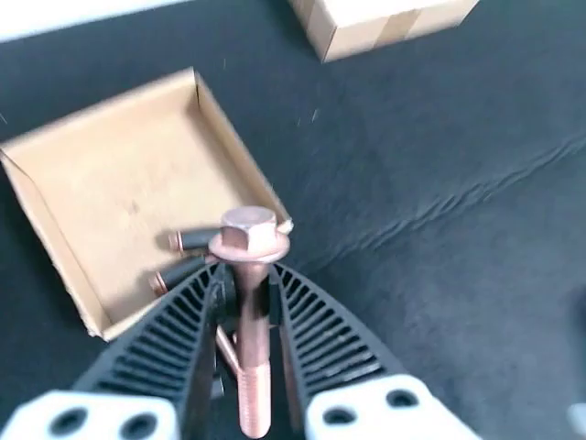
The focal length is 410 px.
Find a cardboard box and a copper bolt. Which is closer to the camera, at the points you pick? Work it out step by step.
Cardboard box: at (149, 162), depth ≈ 36.0 cm
Copper bolt: at (249, 242), depth ≈ 11.8 cm
Comparison: 11.8 < 36.0
Answer: copper bolt
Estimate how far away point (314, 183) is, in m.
0.385
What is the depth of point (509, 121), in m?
0.445
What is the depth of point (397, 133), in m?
0.419
